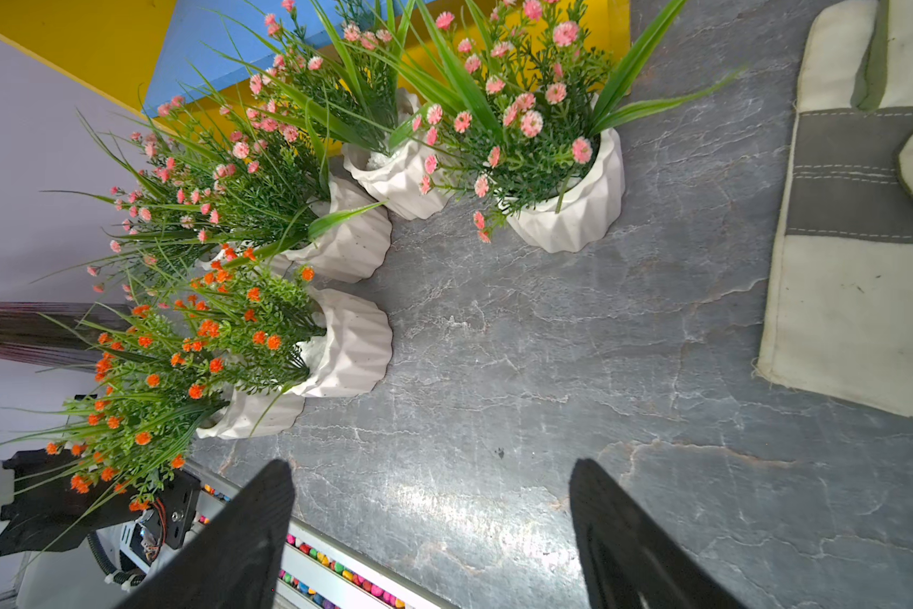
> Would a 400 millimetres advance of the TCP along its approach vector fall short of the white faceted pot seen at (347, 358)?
No.
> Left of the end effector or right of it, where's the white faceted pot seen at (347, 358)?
Left.
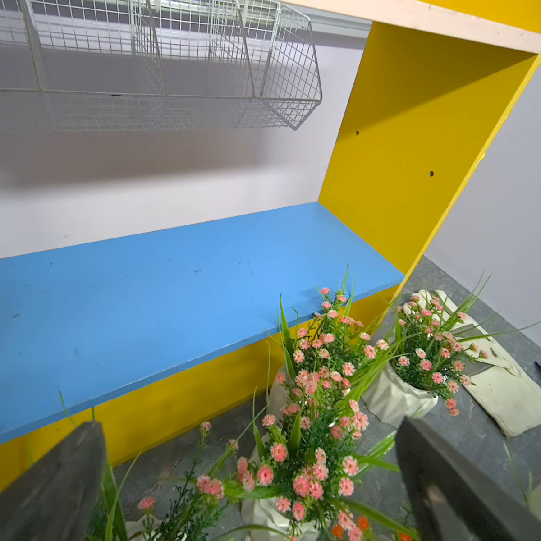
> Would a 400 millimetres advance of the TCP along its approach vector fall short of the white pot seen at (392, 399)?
No.
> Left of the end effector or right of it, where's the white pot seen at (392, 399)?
Right.
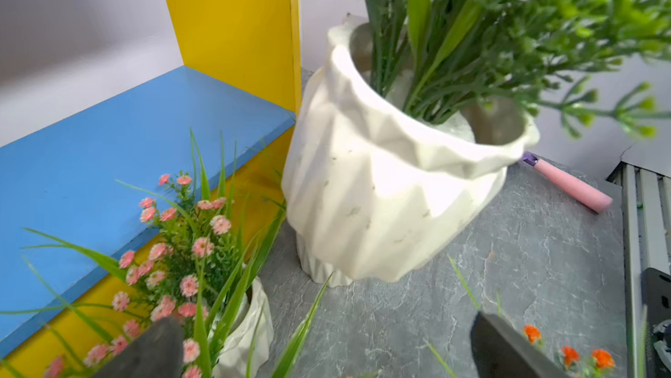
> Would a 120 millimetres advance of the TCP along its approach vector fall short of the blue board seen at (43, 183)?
Yes.
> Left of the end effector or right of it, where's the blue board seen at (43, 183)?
Left.
